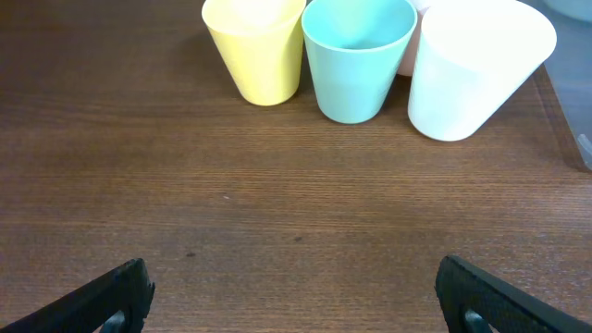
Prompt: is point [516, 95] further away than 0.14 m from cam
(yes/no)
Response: yes

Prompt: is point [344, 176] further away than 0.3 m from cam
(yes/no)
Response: no

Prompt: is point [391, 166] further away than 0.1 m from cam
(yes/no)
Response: yes

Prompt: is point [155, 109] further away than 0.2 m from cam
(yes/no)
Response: yes

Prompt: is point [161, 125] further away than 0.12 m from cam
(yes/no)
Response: yes

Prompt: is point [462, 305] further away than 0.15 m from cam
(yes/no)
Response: no

